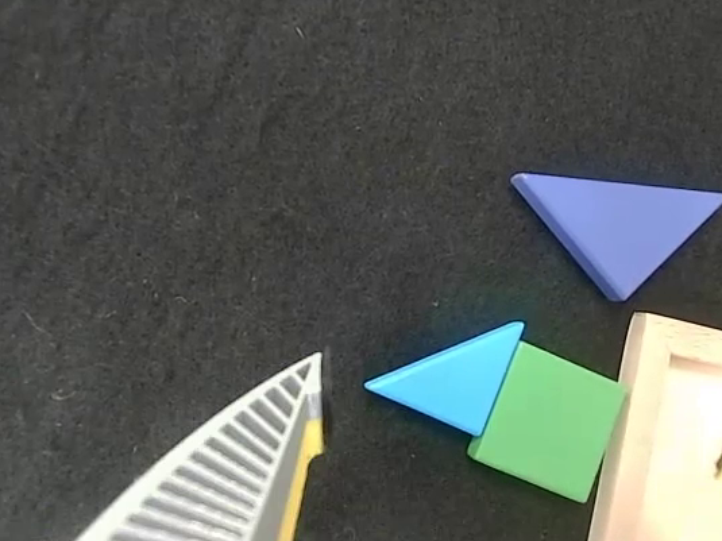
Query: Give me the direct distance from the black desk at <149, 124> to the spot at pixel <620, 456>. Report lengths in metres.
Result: ~0.160 metres
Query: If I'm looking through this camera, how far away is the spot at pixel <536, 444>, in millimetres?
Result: ~166 millimetres
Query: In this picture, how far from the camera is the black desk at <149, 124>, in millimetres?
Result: ~164 millimetres
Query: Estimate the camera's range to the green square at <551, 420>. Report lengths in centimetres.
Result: ~16.6 centimetres
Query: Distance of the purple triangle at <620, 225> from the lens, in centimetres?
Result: ~17.4 centimetres
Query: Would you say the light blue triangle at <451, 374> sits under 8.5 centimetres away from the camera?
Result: no
